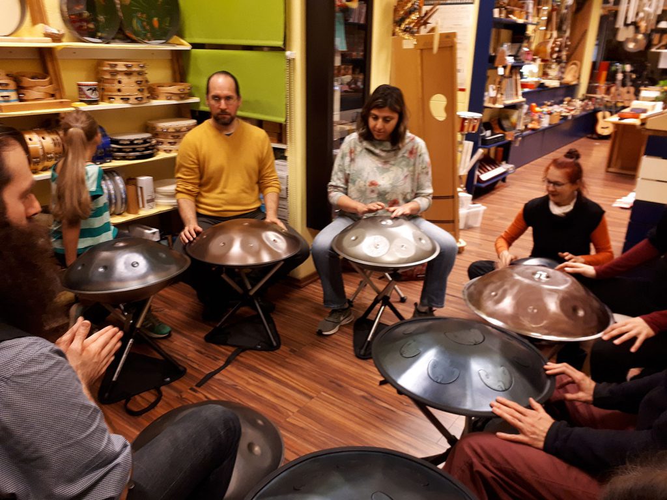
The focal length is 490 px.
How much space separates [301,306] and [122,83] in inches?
67.5

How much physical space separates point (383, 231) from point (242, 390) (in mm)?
1000

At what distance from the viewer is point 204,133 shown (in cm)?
285

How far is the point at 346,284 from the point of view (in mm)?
3385

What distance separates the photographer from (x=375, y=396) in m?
2.30

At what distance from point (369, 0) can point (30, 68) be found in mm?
2052

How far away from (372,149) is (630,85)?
28.0 ft

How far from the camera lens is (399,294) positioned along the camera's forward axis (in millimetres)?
3182

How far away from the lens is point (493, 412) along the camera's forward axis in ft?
4.00

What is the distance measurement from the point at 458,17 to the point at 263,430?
377cm

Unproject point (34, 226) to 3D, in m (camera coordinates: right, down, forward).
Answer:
(-0.65, -0.05, 1.07)

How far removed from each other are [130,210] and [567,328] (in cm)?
253

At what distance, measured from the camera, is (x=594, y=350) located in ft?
6.68

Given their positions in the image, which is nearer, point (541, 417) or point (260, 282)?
point (541, 417)

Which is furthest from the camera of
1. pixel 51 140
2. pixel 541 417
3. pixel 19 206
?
pixel 51 140

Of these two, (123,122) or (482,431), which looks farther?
(123,122)

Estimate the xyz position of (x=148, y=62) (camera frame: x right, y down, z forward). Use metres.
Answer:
(-1.23, -1.25, 3.28)

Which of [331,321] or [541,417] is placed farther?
[331,321]

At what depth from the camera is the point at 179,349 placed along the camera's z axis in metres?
2.63

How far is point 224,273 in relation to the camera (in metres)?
2.66

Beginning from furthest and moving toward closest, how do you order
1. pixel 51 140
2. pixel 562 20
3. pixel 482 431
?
pixel 562 20
pixel 51 140
pixel 482 431

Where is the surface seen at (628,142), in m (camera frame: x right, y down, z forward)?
(3.90, -1.42, 6.48)

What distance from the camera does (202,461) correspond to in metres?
1.26
